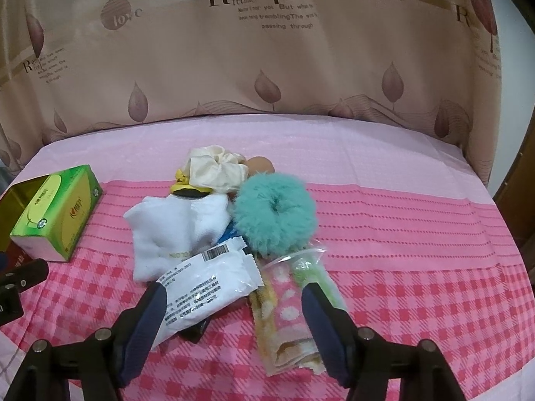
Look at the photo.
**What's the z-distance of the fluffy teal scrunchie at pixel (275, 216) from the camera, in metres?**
0.197 m

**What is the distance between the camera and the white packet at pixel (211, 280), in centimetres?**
17.8 cm

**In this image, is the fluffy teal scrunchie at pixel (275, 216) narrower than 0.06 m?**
no

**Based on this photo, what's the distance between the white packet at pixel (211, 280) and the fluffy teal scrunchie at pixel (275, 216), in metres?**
0.074 m

